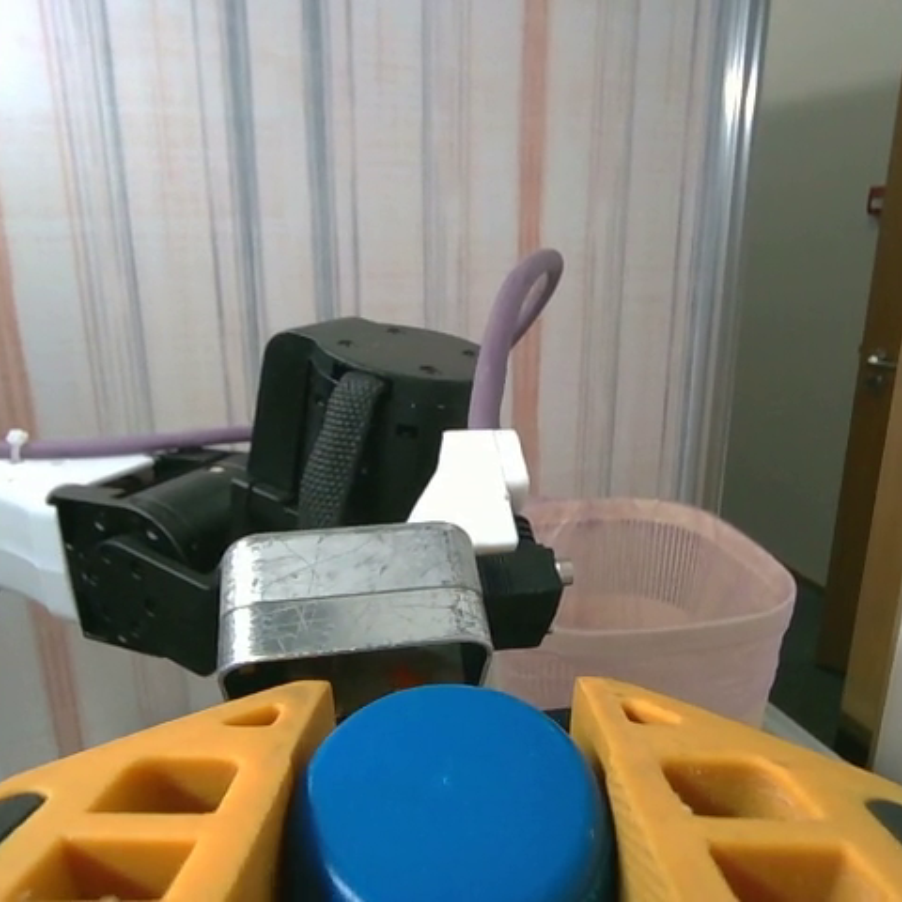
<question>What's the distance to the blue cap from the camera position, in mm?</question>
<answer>It's 70 millimetres away.</answer>
